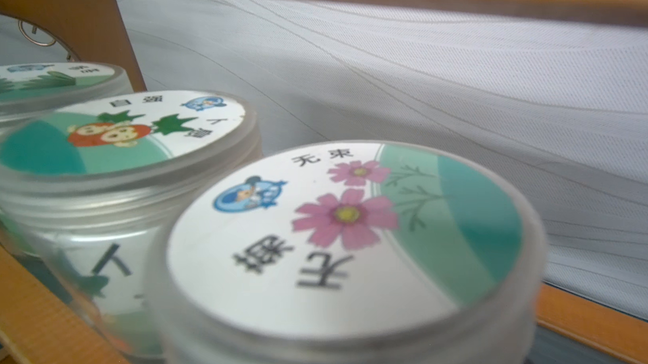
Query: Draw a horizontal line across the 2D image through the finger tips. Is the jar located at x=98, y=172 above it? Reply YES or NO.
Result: YES.
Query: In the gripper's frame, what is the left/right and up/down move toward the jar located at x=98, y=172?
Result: It's 8.3cm to the left and 5.0cm up.
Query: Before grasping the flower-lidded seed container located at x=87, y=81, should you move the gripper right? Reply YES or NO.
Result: NO.
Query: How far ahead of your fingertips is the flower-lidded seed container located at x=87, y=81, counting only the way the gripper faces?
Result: Around 9.3cm forward.
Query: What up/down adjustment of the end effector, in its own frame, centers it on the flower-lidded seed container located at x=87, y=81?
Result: Go 6.3cm up.
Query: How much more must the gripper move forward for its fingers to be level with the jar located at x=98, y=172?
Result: Looks like 1.1cm.
